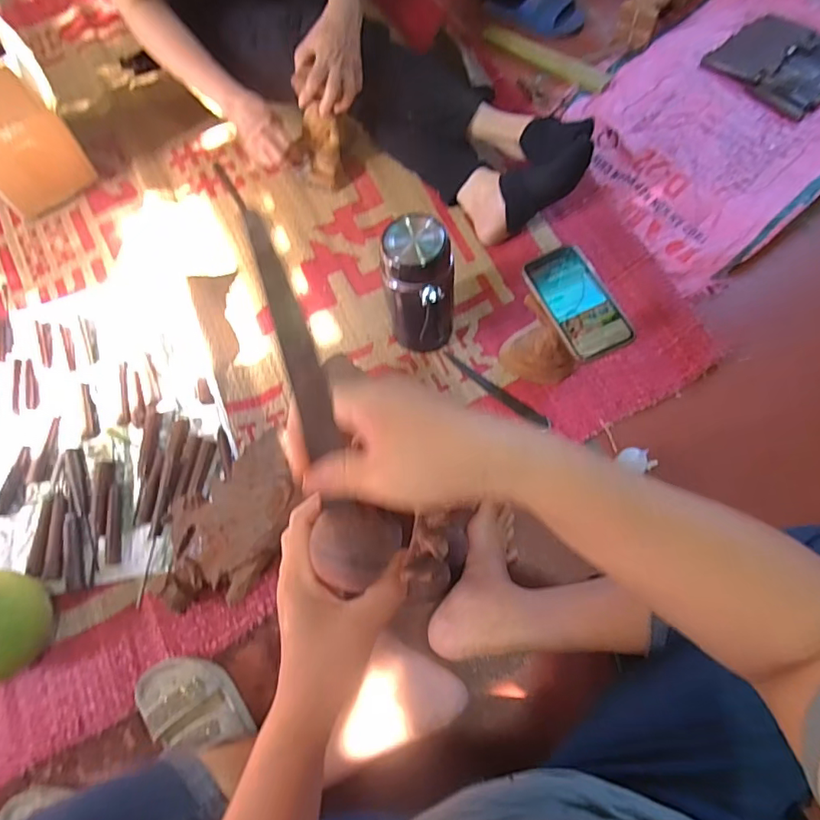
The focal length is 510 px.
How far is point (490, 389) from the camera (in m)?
0.770
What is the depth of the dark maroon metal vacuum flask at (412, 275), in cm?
70.8
